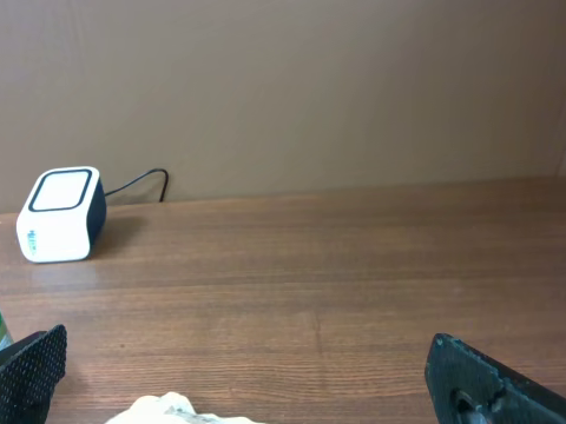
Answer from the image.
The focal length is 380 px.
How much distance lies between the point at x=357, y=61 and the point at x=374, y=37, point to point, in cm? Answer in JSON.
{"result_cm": 3.8}
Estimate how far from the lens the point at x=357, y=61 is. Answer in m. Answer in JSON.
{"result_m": 0.560}
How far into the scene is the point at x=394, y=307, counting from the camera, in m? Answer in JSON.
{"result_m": 0.384}
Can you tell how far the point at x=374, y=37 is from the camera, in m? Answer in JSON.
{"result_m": 0.547}
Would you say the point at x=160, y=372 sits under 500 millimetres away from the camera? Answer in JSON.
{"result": true}
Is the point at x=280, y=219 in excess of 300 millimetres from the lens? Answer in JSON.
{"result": true}
